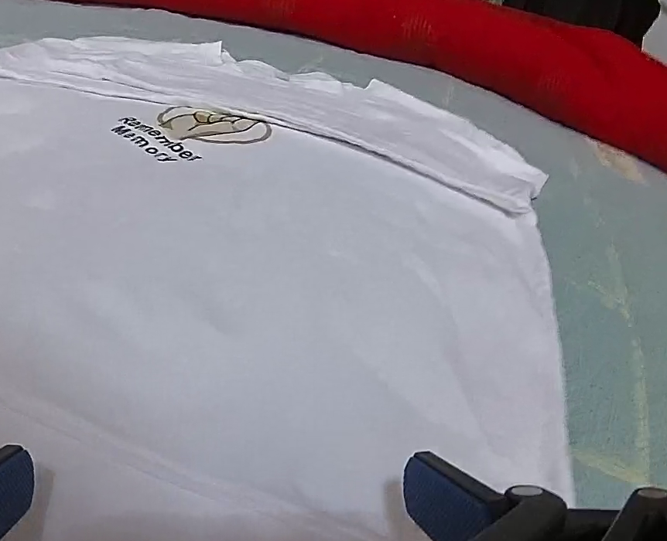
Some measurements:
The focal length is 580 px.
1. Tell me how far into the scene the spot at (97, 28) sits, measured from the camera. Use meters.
0.624
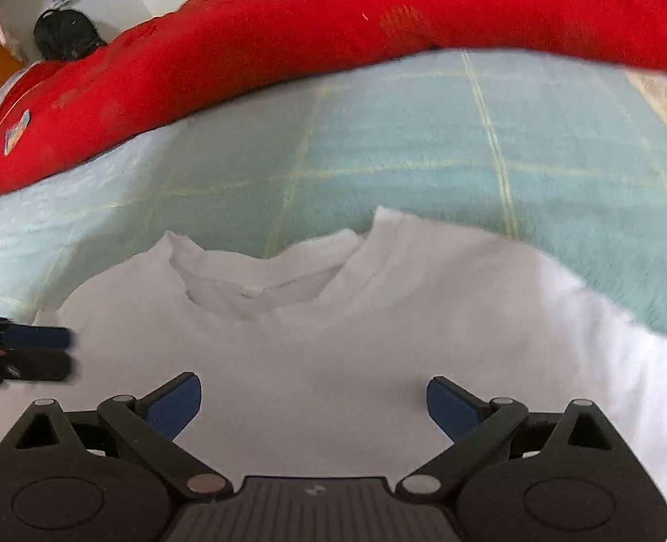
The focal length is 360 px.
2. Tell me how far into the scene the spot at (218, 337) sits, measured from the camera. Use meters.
0.214
